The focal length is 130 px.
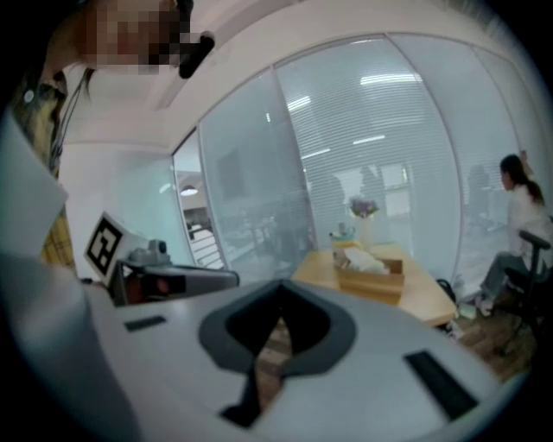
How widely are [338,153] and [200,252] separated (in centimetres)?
253.9

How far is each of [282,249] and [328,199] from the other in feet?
1.697

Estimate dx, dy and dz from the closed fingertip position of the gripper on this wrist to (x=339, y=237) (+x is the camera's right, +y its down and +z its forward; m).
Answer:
(0.283, 0.037, 0.442)

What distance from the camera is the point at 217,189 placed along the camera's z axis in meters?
1.239

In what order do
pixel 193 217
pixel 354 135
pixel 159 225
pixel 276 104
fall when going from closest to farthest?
pixel 354 135
pixel 276 104
pixel 159 225
pixel 193 217

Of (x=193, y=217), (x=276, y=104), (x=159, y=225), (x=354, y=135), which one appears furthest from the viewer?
(x=193, y=217)

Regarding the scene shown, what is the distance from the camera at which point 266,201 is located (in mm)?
1003

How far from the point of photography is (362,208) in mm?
565

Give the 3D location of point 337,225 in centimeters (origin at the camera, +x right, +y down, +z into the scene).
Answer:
(38.9, 5.2, 80.2)

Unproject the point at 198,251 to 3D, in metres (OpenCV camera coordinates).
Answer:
(-1.443, 0.618, 2.113)

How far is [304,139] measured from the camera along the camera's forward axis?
0.787m

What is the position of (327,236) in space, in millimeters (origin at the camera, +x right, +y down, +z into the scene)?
(339, 124, 841)

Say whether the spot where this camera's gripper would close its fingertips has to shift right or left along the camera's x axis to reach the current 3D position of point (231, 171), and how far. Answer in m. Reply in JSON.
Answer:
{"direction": "left", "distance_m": 0.417}

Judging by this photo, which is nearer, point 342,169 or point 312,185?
point 342,169

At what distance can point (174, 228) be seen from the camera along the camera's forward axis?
1.689 metres

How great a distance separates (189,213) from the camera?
205.9cm

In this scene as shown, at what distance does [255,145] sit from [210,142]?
2.054 feet

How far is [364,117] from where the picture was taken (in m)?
0.590

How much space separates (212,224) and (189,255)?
3.230ft

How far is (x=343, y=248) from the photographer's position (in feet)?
1.742

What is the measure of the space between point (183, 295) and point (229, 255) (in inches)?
53.35

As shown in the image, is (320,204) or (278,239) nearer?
(320,204)

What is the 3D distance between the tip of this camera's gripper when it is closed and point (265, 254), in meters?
1.038

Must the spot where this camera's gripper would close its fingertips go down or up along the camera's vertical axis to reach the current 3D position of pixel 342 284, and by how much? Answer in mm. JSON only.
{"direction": "down", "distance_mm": 199}

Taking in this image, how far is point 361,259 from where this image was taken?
1.325ft

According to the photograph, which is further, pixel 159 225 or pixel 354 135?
pixel 159 225

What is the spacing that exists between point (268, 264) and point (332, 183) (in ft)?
2.750
